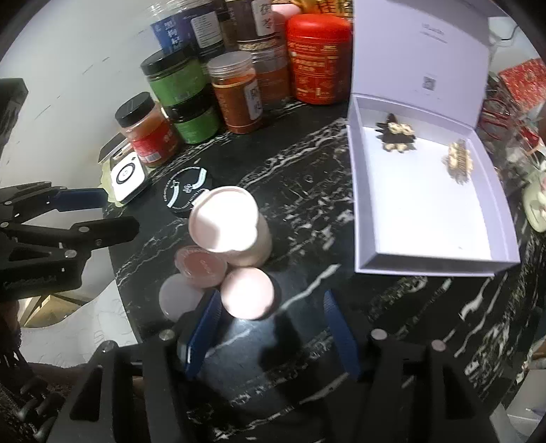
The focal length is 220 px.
Input: Guess how far the spot at pixel (322, 126) is from the lens. [inches]
Output: I'd say 12.0 in.
Input: Tell me the distance from the viewpoint to the spot at pixel (115, 174). [inches]
Output: Roughly 11.4 in from the viewpoint.
Input: As seen in the photo, which lies farther from the camera: the spot at pixel (220, 64) or the spot at pixel (290, 131)?
Output: The spot at pixel (290, 131) is further away.
Input: Out of the spot at pixel (202, 252) and the spot at pixel (229, 98), which one is the farther away?
Output: It's the spot at pixel (229, 98).
Input: Please report the distance between the lens and the spot at pixel (288, 60). [inches]
Output: Depth: 10.6 in.
Input: Calculate the distance from the spot at pixel (220, 64) to the spot at pixel (229, 98). [inches]
Output: The distance is about 2.0 in.
